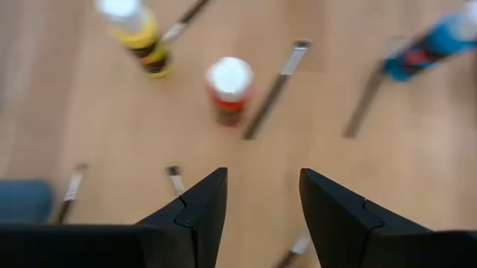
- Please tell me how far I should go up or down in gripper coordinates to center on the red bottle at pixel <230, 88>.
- Shift 0.030 metres up.
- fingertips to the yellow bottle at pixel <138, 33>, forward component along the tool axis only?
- Around 0.108 metres to go.
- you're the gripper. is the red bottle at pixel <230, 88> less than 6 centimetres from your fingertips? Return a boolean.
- False
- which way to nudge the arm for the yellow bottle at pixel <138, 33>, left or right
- Left, that's it.
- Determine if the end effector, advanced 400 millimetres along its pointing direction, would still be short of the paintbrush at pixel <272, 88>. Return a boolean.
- False
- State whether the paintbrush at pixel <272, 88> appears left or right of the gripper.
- Should be right.
